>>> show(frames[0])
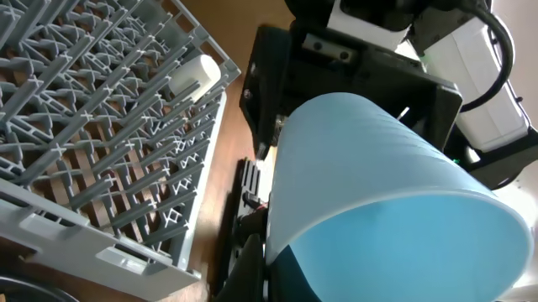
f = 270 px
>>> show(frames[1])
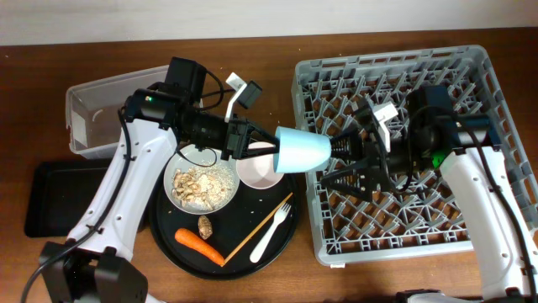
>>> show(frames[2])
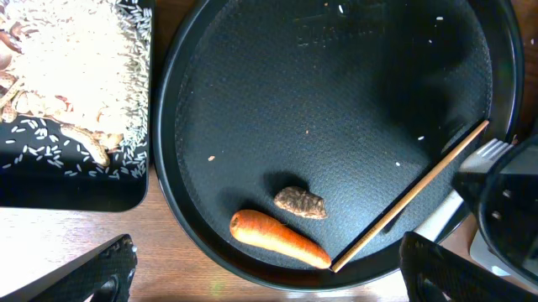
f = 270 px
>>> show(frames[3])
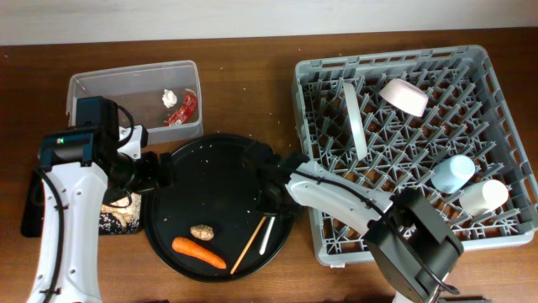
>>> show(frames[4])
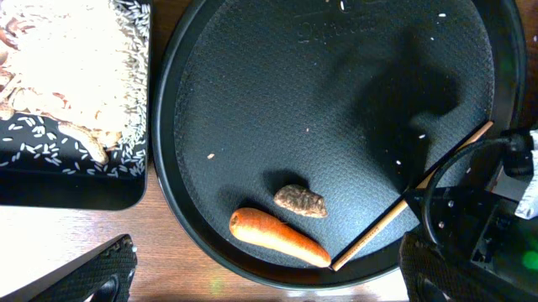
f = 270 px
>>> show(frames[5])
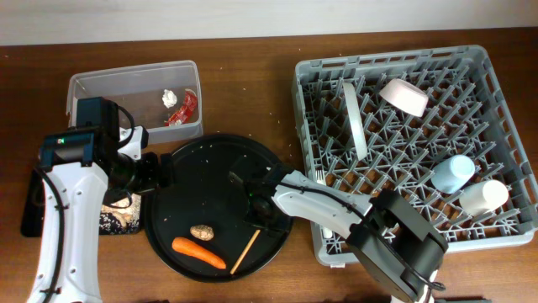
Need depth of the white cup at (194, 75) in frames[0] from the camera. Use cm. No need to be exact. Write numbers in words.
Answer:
fifty-two centimetres
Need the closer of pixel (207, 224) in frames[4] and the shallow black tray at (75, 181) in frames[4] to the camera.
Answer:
the shallow black tray at (75, 181) in frames[4]
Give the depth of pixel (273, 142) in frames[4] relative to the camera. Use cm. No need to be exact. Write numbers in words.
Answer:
twenty-seven centimetres
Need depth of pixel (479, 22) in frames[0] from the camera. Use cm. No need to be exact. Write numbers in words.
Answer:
twenty-three centimetres
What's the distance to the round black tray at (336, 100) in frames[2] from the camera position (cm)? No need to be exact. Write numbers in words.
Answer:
twenty-six centimetres
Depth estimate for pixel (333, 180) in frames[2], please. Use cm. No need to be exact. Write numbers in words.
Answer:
twenty-nine centimetres
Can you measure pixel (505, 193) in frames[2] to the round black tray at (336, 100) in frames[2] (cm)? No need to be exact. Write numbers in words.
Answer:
fifteen centimetres
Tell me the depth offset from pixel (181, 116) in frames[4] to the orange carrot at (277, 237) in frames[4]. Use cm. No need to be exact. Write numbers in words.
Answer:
four centimetres
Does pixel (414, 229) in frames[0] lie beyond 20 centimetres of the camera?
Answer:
no
